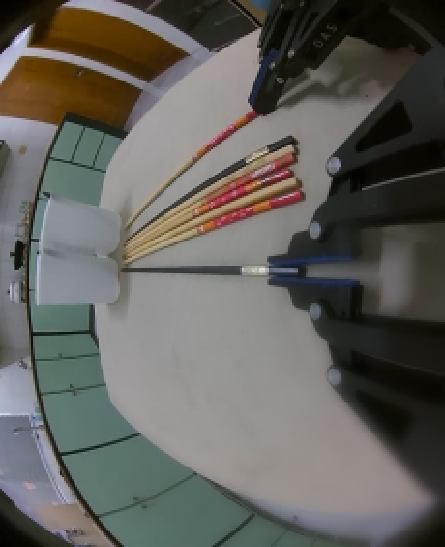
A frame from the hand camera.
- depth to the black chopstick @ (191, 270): 171 millimeters
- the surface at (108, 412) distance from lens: 1016 millimeters
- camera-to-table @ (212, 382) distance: 156 millimeters
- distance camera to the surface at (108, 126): 1403 millimeters
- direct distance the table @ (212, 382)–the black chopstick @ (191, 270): 95 millimeters
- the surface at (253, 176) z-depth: 137 millimeters
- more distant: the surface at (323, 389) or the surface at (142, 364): The surface at (142, 364)
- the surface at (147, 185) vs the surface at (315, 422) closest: The surface at (315, 422)
